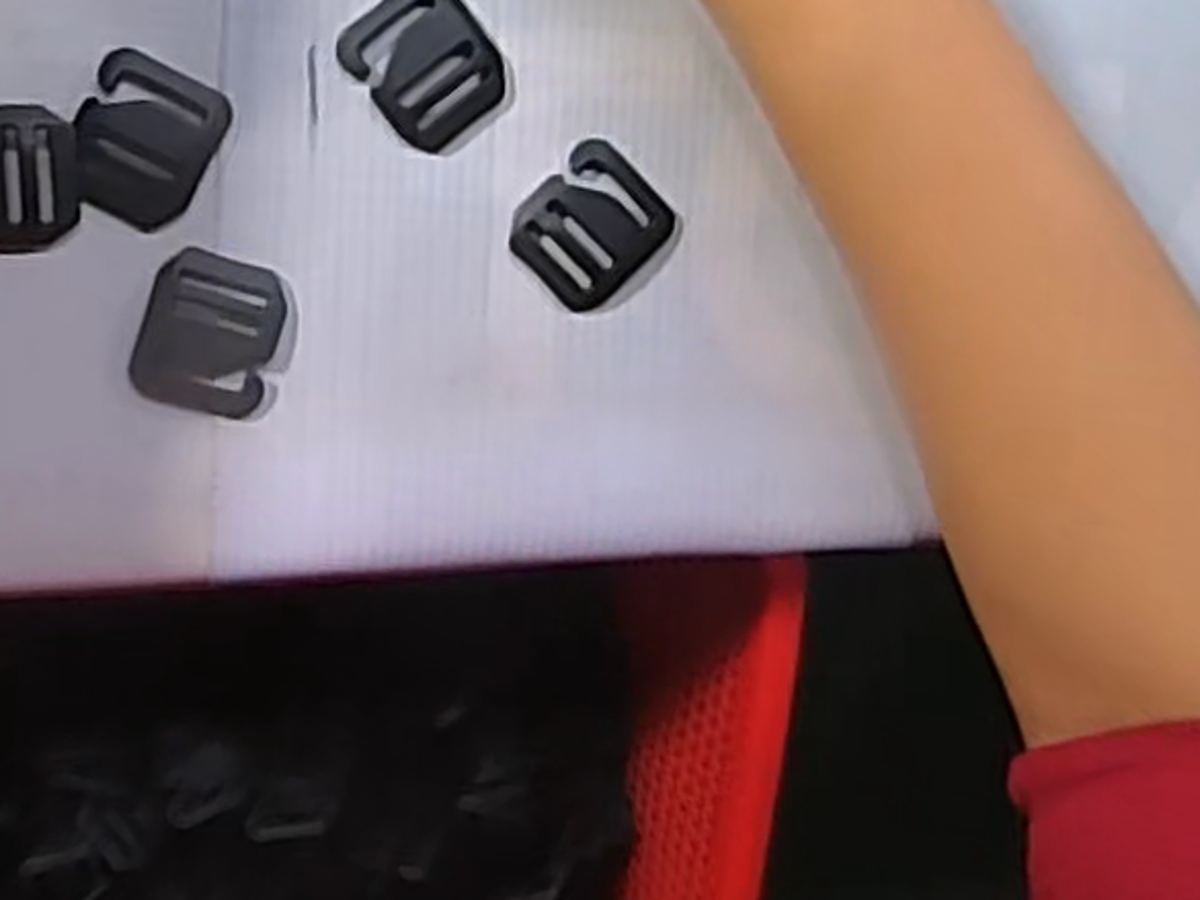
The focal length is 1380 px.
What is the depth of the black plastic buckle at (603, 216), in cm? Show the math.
Endpoints: (642, 176), (540, 281)
Real size ≈ 3.5 cm
Size in pixels = sqrt((642 - 540)^2 + (281 - 176)^2) = 146 px
Depth = focal length * real size / size in pixels = 1380 * 3.5 / 146 = 33.1 cm
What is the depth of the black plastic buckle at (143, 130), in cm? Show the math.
Endpoints: (177, 71), (104, 213)
Real size ≈ 3.6 cm
Size in pixels = sqrt((177 - 104)^2 + (213 - 71)^2) = 160 px
Depth = focal length * real size / size in pixels = 1380 * 3.6 / 160 = 31.1 cm
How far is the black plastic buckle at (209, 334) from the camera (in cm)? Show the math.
Endpoints: (239, 260), (193, 413)
Real size ≈ 3.7 cm
Size in pixels = sqrt((239 - 193)^2 + (413 - 260)^2) = 160 px
Depth = focal length * real size / size in pixels = 1380 * 3.7 / 160 = 31.9 cm
